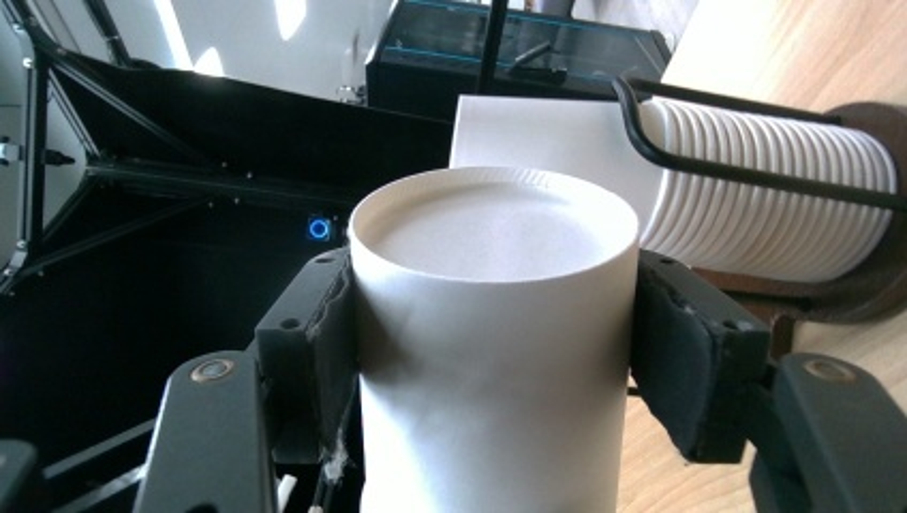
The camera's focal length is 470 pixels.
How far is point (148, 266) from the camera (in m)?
2.35
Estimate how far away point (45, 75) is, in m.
1.98
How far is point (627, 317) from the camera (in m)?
0.09
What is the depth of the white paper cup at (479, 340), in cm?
8.8
